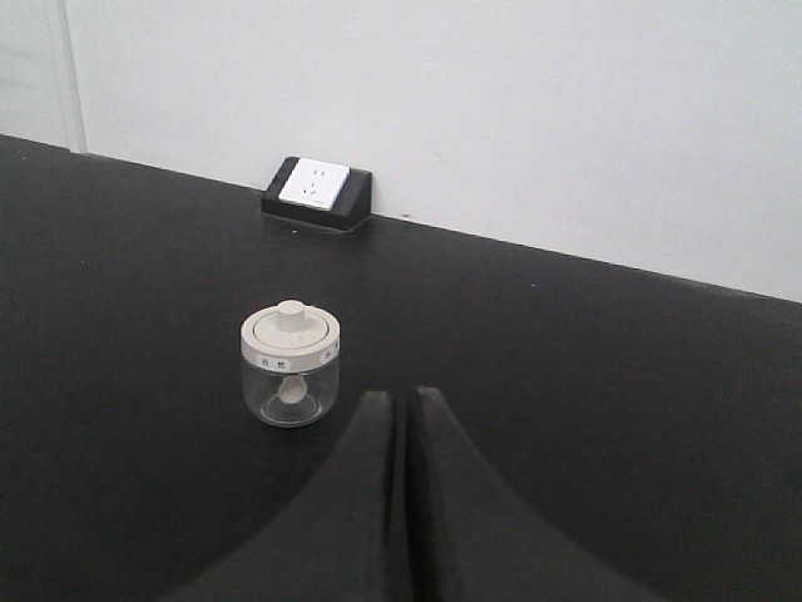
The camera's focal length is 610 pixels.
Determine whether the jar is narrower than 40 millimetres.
nope

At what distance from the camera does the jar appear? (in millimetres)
486

